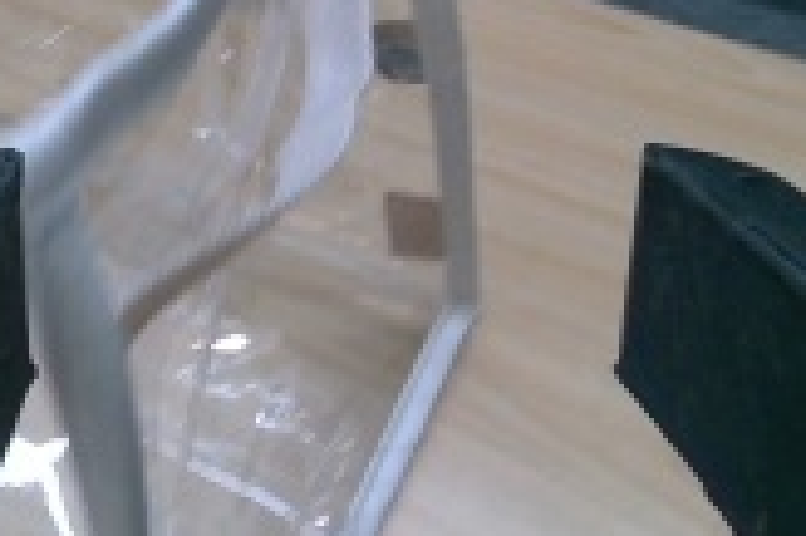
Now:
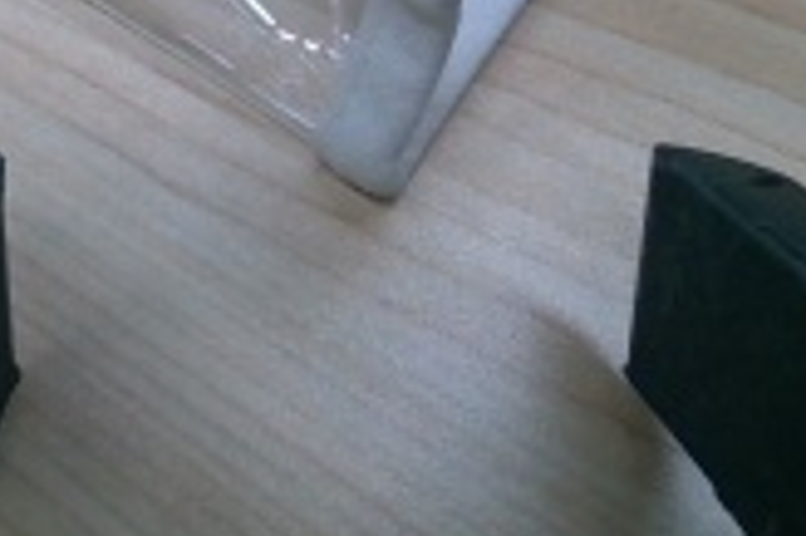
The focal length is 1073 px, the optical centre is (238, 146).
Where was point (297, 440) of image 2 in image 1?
out of view
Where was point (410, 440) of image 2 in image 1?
out of view
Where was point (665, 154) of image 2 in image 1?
on the gripper
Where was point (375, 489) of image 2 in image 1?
out of view
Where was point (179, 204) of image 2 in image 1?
out of view
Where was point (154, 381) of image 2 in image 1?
out of view
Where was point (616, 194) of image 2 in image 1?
out of view
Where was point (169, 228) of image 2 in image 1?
out of view
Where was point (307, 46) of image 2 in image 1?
out of view
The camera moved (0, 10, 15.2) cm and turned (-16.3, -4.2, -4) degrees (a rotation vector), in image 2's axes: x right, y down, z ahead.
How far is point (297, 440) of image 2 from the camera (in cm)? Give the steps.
In image 1: out of view, so can't triangulate
Depth ≈ 10.6 cm
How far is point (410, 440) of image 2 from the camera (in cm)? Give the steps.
In image 1: out of view, so can't triangulate
Depth ≈ 10.7 cm
